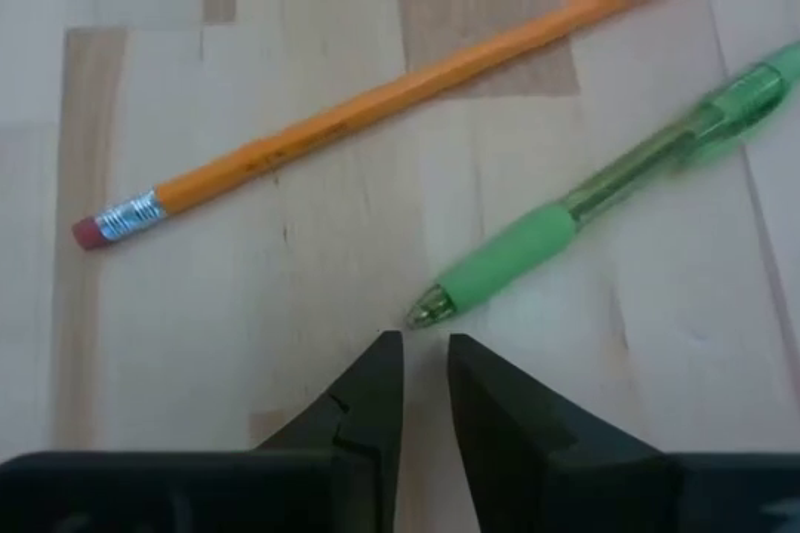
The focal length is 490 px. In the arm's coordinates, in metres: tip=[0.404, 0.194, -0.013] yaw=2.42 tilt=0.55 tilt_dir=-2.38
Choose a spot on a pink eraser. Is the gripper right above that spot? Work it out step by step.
Pink eraser: at (88, 233)
Where the gripper would land: (426, 351)
Gap right in the picture ≈ -0.076 m
Gap up in the picture ≈ 0.026 m
Picture right, in the arm's axes = (cos(yaw), sin(yaw)) = (cos(2.42), sin(2.42)) = (-0.751, 0.661)
Picture up, in the arm's axes = (-sin(yaw), cos(yaw)) = (-0.661, -0.751)
Move = gap right × picture right + gap up × picture up = -0.076 × (-0.751, 0.661) + 0.026 × (-0.661, -0.751) = (0.040, -0.070) m
Goal = tip + move = (0.404, 0.194) + (0.040, -0.070) = (0.444, 0.124) m
Distance to move = √(0.040² + (-0.070)²) = 0.081 m
Lined up (within 0.02 m)? 0.081 ≥ 0.02, so no
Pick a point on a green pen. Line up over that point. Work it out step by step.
Green pen: at (572, 209)
Where the gripper would land: (426, 351)
Gap right in the picture ≈ 0.035 m
Gap up in the picture ≈ 0.033 m
Picture right, in the arm's axes = (cos(yaw), sin(yaw)) = (cos(2.42), sin(2.42)) = (-0.751, 0.661)
Picture up, in the arm's axes = (-sin(yaw), cos(yaw)) = (-0.661, -0.751)
Move = gap right × picture right + gap up × picture up = 0.035 × (-0.751, 0.661) + 0.033 × (-0.661, -0.751) = (-0.048, -0.002) m
Goal = tip + move = (0.404, 0.194) + (-0.048, -0.002) = (0.356, 0.192) m
Distance to move = √((-0.048)² + (-0.002)²) = 0.048 m
Already lined up (within 0.02 m)? 0.048 ≥ 0.02, so no
